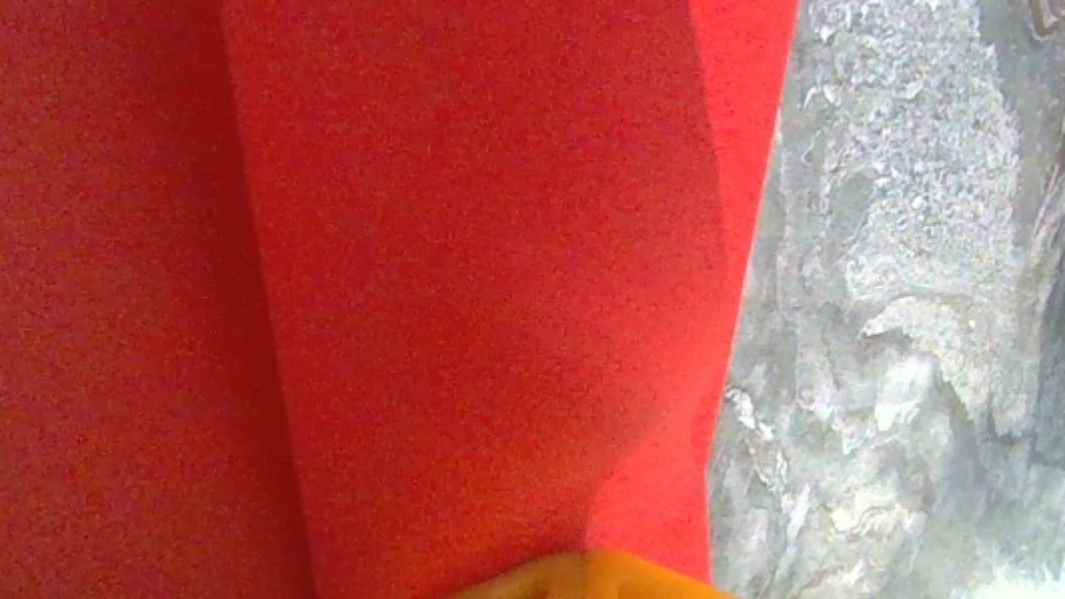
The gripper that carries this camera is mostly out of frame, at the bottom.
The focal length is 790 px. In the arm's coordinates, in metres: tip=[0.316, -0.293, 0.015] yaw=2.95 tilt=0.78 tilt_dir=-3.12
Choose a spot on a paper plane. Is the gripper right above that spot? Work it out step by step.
Paper plane: pixel (455, 219)
Where the gripper would land: (566, 589)
Error right in the picture ≈ -0.017 m
Error up in the picture ≈ 0.049 m
Picture right, in the arm's axes = (cos(yaw), sin(yaw)) = (cos(2.95), sin(2.95)) = (-0.982, 0.190)
Picture up, in the arm's axes = (-sin(yaw), cos(yaw)) = (-0.190, -0.982)
Move = error right * picture right + error up * picture up = -0.017 * (-0.982, 0.190) + 0.049 * (-0.190, -0.982) = (0.007, -0.051) m
Goal = tip + move = (0.316, -0.293) + (0.007, -0.051) = (0.323, -0.344) m
Distance to move = sqrt(0.007^2 + (-0.051)^2) = 0.051 m
Lined up (within 0.02 m)? 0.051 >= 0.02, so no
